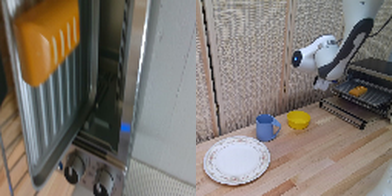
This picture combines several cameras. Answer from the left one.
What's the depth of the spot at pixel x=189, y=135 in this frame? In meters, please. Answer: 0.811
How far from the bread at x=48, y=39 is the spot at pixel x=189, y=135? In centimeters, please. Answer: 77.0
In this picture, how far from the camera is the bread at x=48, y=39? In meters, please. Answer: 0.201
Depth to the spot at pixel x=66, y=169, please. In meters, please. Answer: 0.365
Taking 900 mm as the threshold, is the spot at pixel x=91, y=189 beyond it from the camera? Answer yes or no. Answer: No
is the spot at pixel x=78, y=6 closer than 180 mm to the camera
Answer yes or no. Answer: No
